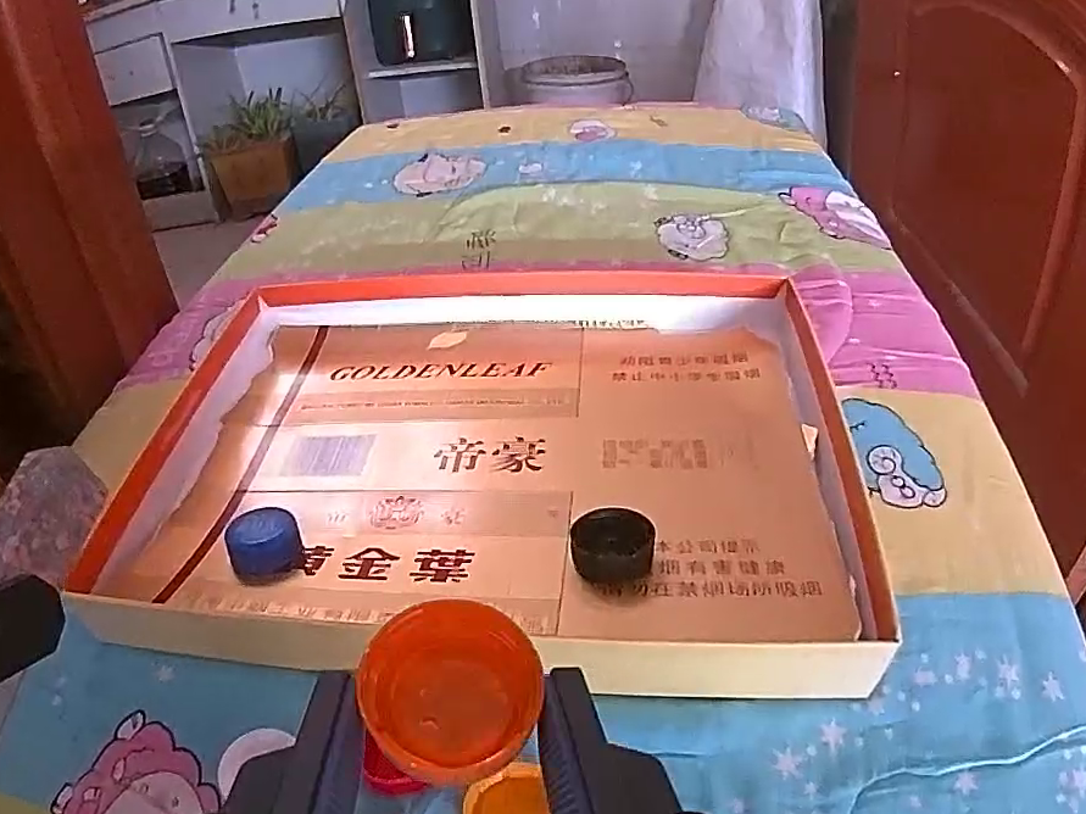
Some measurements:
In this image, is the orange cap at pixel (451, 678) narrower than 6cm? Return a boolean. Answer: true
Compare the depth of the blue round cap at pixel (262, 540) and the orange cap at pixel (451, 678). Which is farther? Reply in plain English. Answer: The blue round cap is further.
